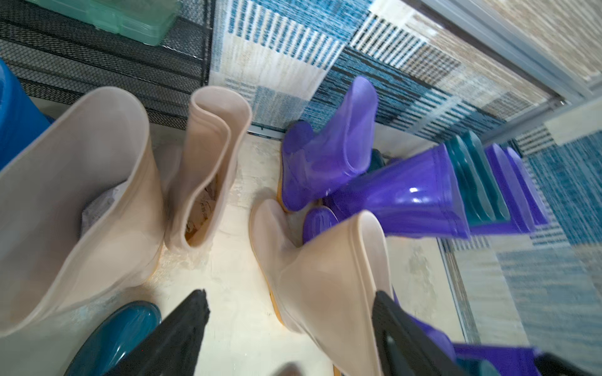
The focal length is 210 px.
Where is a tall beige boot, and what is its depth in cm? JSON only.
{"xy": [78, 157], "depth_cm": 18.8}
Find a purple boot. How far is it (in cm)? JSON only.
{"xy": [324, 158], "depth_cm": 30.3}
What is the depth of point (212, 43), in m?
0.37
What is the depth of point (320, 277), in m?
0.26
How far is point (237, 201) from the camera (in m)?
0.46
